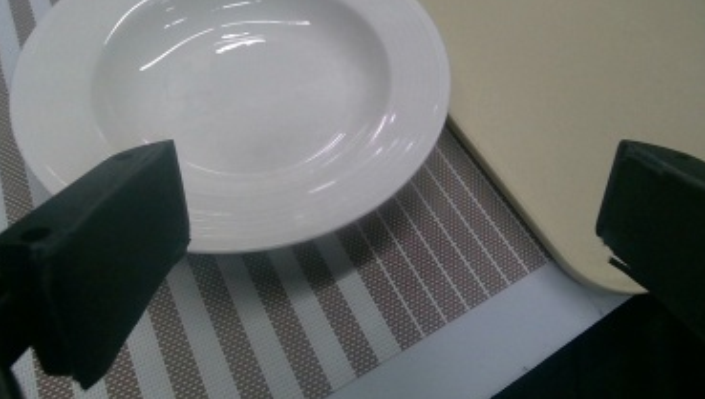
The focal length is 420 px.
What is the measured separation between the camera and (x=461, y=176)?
0.745 feet

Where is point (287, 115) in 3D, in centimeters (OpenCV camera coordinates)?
(-3.6, -4.7, 23.3)

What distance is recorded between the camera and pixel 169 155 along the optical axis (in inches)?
3.20

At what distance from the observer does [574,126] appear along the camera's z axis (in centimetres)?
24.3

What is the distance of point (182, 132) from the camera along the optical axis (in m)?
0.224

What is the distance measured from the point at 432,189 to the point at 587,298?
93 millimetres

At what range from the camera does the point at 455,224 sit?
0.213 m

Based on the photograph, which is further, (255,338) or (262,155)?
(262,155)

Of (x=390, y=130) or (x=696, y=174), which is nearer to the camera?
(x=696, y=174)

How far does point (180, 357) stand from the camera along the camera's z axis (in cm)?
17.7

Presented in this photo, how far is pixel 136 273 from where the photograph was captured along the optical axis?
73mm

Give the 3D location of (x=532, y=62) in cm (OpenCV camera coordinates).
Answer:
(11.8, -9.0, 26.5)

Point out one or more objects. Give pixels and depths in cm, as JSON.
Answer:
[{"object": "round white ceramic soup plate", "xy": [228, 98], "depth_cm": 23.6}, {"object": "striped placemat", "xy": [277, 327], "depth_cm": 18.5}]

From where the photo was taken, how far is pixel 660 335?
19.5 centimetres

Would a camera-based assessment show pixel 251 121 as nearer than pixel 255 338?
No

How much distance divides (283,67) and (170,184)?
18.3 cm

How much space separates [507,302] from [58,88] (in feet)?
0.784

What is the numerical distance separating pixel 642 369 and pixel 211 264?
207 mm
